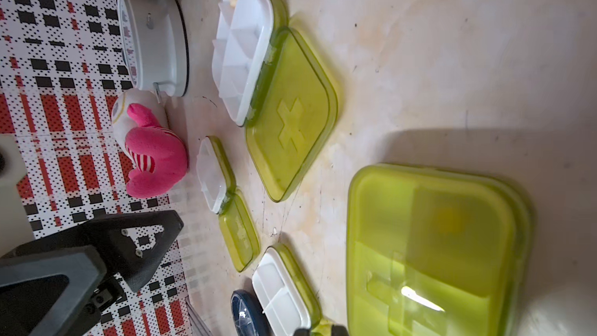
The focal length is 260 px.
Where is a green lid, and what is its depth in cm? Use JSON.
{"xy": [438, 238], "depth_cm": 9.5}
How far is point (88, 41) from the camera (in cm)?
56.7
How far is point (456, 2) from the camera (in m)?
0.094
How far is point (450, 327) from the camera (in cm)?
9.6
